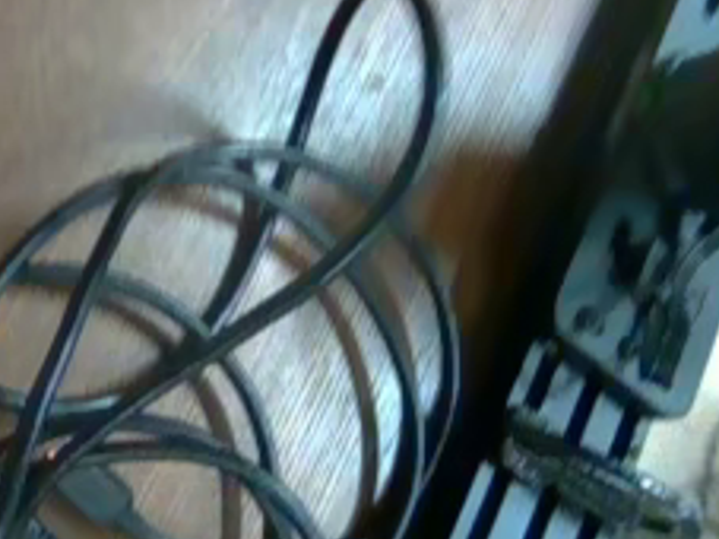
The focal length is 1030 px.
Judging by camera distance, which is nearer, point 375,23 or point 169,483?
point 169,483

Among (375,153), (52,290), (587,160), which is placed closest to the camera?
(52,290)

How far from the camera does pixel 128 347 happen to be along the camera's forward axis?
303 mm

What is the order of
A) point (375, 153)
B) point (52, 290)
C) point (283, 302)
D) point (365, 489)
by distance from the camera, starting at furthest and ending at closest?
point (375, 153) > point (365, 489) > point (283, 302) > point (52, 290)

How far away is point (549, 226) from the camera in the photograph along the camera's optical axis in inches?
16.27

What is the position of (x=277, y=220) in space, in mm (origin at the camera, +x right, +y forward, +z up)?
(-28, 342, 16)

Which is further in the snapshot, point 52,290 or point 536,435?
point 536,435

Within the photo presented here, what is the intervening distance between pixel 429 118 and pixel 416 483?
12.5 centimetres

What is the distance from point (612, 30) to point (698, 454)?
1399 millimetres

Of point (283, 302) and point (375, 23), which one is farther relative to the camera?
point (375, 23)

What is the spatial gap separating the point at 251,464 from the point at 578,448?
0.118 meters

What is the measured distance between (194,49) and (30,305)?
0.338ft

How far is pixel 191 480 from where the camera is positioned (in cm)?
30.8

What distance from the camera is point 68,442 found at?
0.278m

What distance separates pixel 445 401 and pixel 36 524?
15.0 centimetres

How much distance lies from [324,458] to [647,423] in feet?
0.412

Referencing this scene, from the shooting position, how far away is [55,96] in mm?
304

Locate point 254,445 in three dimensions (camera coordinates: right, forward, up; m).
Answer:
(-0.033, 0.323, -0.055)

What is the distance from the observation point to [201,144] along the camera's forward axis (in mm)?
330

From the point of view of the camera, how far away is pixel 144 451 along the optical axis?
0.289 m

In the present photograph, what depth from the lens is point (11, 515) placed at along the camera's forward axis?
0.254 meters

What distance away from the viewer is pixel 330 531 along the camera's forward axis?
0.333 metres

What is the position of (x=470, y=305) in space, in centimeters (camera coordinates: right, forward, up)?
(3.7, 38.4, -1.4)
